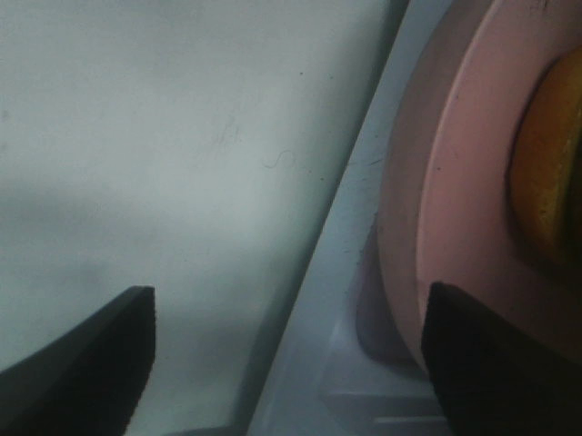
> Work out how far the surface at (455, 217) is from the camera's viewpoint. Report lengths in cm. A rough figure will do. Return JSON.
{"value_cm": 19}
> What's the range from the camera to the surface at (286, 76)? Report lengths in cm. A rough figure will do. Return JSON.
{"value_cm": 20}
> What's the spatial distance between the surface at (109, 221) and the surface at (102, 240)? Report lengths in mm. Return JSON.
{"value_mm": 8}
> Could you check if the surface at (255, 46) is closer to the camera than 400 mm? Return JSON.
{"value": true}
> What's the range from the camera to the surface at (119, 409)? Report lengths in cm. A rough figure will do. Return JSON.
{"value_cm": 10}
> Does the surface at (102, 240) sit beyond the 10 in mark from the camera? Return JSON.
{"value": false}
